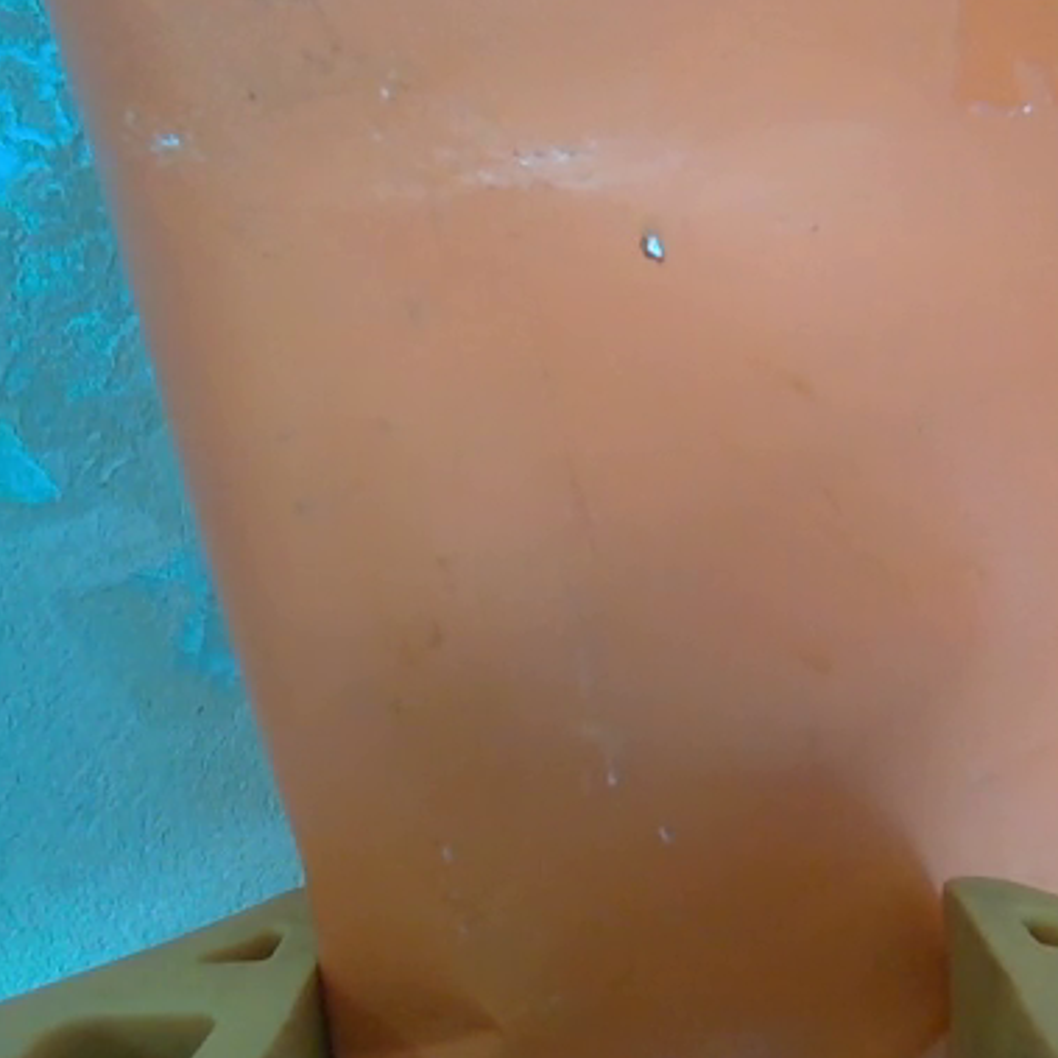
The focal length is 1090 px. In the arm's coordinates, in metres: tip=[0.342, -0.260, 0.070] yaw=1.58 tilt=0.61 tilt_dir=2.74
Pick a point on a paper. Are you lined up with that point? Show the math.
Paper: pixel (824, 436)
Going straight down, the gripper lands at: (651, 937)
Gap right in the image ~ 0.009 m
Gap up in the image ~ 0.041 m
Image right, in the arm's axes = (cos(yaw), sin(yaw)) = (cos(1.58), sin(1.58)) = (-0.009, 1.000)
Image up, in the arm's axes = (-sin(yaw), cos(yaw)) = (-1.000, -0.009)
Move = gap right * image right + gap up * image up = 0.009 * (-0.009, 1.000) + 0.041 * (-1.000, -0.009) = (-0.041, 0.009) m
Goal = tip + move = (0.342, -0.260) + (-0.041, 0.009) = (0.301, -0.251) m
Distance to move = sqrt((-0.041)**2 + 0.009**2) = 0.042 m
Lined up (within 0.02 m)? 0.042 >= 0.02, so no
